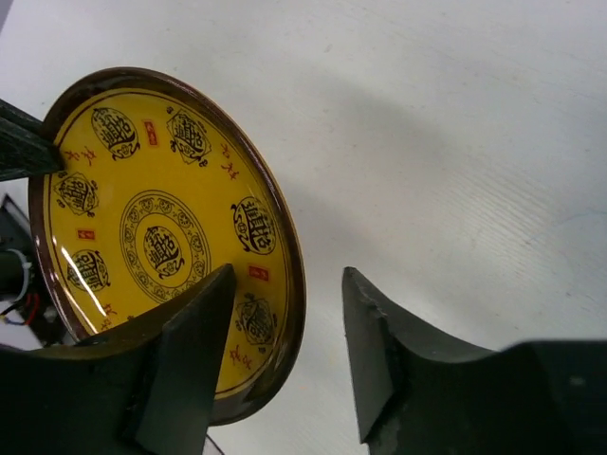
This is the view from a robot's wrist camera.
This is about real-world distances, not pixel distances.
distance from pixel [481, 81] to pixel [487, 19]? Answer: 0.045 m
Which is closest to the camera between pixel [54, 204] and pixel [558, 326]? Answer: Pixel [54, 204]
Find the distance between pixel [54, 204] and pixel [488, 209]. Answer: 0.263 m
